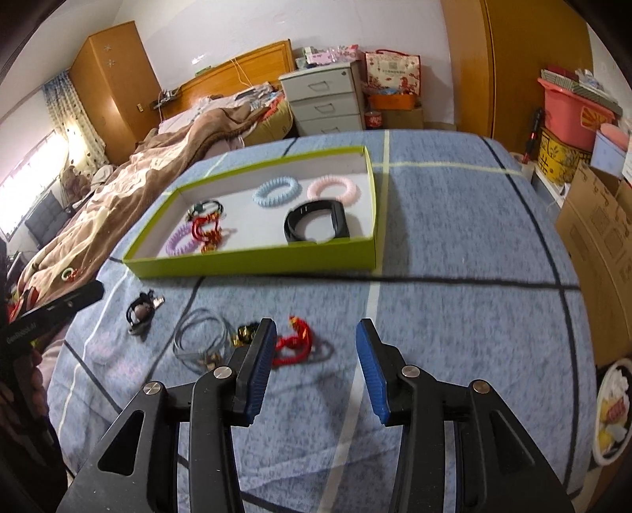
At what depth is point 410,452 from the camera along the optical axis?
1.73 inches

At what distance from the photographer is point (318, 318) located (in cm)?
16.0

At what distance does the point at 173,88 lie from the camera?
1.562 meters

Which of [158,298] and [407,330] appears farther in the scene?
[158,298]

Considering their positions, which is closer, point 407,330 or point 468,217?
point 407,330

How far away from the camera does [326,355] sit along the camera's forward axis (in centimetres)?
14.2

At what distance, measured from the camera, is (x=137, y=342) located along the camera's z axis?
7.13 inches

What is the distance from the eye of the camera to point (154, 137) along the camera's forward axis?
1495 mm

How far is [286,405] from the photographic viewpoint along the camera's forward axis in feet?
0.414

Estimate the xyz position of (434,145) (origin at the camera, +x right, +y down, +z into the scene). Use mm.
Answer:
(165, -164, 274)

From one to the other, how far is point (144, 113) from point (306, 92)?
170.3cm

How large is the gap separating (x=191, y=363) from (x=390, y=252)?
17.4 centimetres

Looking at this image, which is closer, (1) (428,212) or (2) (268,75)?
(1) (428,212)

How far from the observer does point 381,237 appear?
7.58 inches

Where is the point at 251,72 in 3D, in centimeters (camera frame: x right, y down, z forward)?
(-45.3, -139.8, 131.3)

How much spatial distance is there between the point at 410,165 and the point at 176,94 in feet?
7.709

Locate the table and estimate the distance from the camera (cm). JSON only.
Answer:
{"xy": [454, 315], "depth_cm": 13.4}

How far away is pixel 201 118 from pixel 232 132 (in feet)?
0.682
